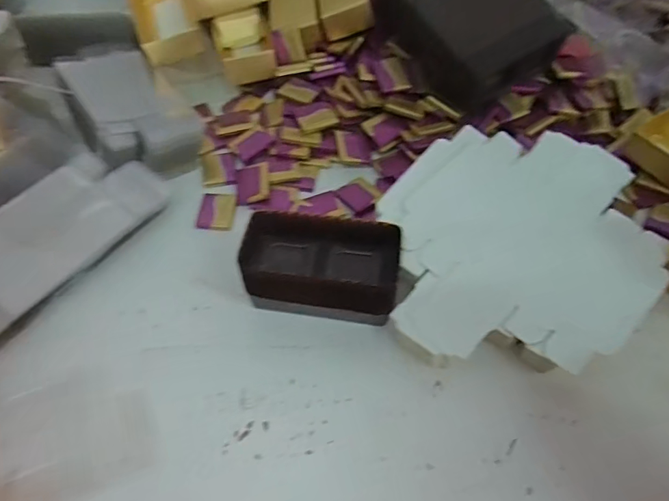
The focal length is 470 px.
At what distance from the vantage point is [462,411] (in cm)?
33.2

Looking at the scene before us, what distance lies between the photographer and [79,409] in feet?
1.057

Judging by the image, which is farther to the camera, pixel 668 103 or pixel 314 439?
pixel 668 103

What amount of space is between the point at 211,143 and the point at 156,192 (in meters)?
0.086

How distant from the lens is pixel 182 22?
534 mm

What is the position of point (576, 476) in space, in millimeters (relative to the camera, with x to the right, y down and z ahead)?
(161, 150, 311)

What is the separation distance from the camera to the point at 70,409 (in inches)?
12.66

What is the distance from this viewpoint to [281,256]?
0.349 m

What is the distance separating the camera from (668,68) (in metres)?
0.498

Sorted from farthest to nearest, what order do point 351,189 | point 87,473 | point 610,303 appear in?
1. point 351,189
2. point 610,303
3. point 87,473

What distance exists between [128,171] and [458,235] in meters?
0.295

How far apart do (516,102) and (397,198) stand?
191mm

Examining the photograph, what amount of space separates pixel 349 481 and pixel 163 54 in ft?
1.453

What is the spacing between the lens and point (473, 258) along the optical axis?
1.254ft

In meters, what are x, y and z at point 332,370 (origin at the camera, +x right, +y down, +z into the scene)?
(-0.001, 0.090, 0.347)

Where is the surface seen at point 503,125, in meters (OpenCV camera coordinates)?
(0.172, -0.127, 0.485)

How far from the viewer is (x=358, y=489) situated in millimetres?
302

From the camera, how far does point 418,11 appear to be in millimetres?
472

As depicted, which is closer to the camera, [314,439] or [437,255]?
[314,439]

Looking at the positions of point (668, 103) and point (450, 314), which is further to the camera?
point (668, 103)

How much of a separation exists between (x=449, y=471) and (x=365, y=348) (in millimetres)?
101

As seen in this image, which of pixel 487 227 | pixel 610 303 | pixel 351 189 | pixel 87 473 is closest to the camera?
pixel 87 473

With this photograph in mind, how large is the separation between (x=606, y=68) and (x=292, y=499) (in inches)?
21.64
